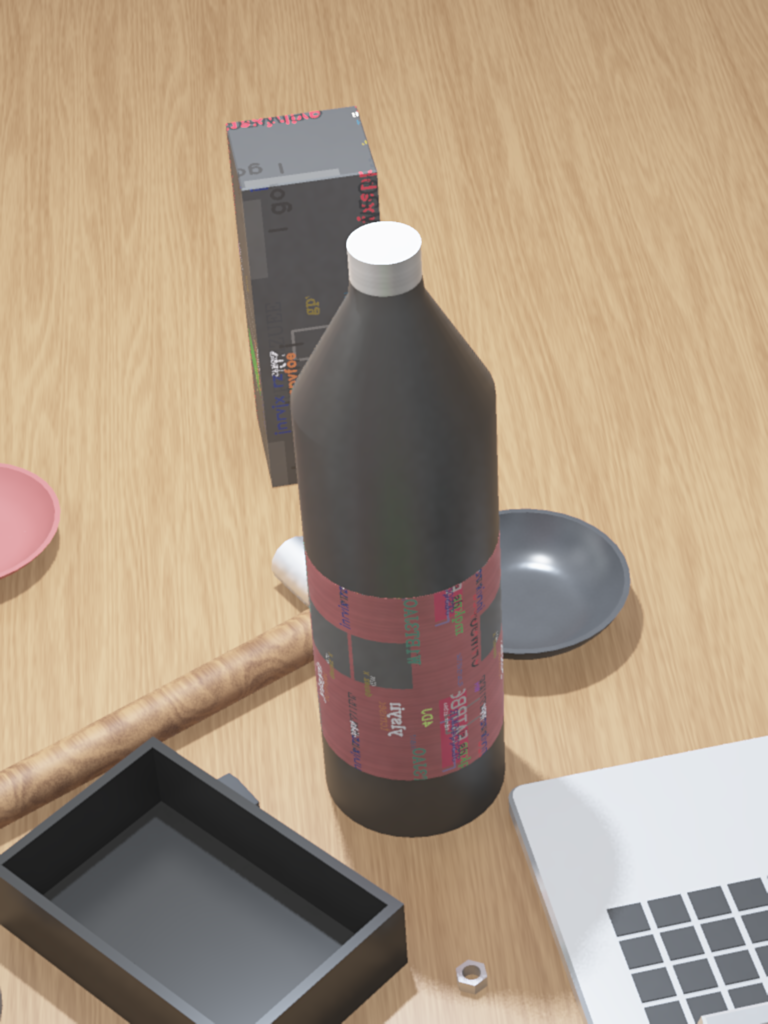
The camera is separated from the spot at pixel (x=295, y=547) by 1.28 m.
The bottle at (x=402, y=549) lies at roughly 1.04 m from the camera.
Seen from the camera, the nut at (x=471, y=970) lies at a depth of 1.09 m.
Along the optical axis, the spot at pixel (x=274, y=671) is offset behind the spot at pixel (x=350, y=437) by 0.22 m.
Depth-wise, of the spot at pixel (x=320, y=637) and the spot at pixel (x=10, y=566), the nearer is the spot at pixel (x=320, y=637).
